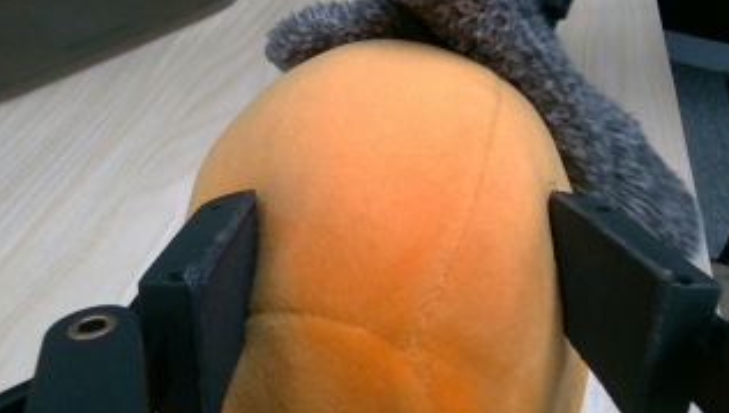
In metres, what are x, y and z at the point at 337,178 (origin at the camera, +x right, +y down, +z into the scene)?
(-0.005, -0.005, 0.088)

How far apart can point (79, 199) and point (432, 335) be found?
0.697ft

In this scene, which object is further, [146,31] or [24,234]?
[146,31]

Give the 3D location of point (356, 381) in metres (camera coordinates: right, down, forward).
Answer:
(-0.001, 0.028, 0.080)

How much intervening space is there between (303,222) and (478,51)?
80 millimetres

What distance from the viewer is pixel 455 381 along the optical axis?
7.8cm

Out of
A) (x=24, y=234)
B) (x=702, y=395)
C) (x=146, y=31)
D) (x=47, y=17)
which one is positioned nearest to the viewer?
(x=702, y=395)

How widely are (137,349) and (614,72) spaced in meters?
0.303

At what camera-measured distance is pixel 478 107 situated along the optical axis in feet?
0.308

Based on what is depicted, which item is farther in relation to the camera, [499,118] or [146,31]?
[146,31]

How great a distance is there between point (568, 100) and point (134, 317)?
0.130 meters

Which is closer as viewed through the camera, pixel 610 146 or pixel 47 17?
pixel 610 146

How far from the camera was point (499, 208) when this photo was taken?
0.087 metres

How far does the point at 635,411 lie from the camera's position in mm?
74

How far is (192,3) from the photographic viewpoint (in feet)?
1.046

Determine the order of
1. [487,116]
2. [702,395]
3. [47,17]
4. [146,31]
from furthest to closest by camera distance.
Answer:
[146,31], [47,17], [487,116], [702,395]

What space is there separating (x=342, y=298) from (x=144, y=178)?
19.1cm

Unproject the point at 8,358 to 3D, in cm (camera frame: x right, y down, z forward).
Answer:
(-13.4, 5.7, 18.7)

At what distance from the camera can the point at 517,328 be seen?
3.26 inches

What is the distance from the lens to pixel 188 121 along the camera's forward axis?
0.267 metres

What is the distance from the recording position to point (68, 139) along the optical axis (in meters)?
0.258

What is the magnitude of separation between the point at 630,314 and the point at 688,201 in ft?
0.402

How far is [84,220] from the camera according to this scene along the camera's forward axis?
226 mm
